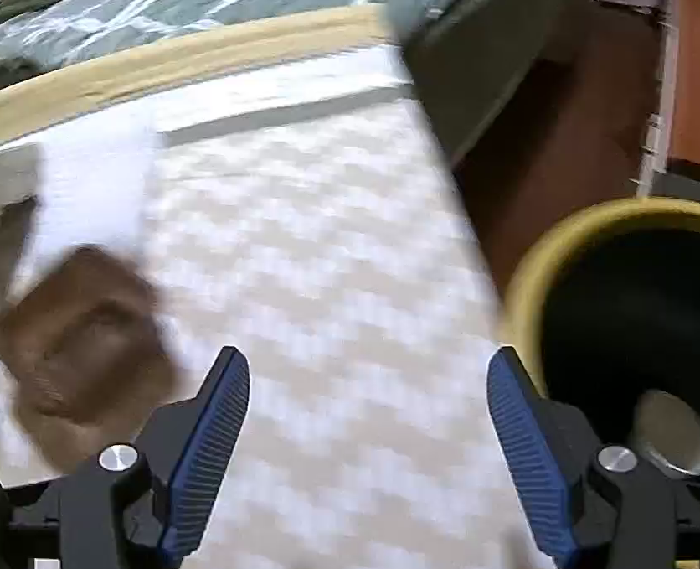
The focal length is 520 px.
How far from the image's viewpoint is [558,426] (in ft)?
0.282

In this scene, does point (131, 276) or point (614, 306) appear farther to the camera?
point (614, 306)

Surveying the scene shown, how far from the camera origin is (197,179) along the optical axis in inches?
11.04

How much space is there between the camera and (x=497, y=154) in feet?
5.000

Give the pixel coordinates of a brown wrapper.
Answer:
(87,346)

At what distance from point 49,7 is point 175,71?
1614 mm

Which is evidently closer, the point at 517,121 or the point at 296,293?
the point at 296,293

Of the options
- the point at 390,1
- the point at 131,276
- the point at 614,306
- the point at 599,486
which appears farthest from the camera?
the point at 390,1

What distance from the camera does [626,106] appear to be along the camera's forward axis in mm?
1648

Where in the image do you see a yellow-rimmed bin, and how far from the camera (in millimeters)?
(690, 354), 330 millimeters

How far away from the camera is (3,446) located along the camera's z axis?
17.6cm

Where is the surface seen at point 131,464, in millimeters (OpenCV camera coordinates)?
(-35, 30, 75)

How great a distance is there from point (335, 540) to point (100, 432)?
100 millimetres

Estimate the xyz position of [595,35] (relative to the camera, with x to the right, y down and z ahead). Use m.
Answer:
(1.188, -1.175, 2.064)

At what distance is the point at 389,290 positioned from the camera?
211 millimetres

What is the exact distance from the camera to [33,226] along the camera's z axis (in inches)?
10.71

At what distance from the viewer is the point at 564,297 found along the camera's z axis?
29.6 centimetres

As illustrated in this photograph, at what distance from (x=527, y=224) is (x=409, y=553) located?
4.234 feet

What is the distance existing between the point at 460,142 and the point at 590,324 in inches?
32.40
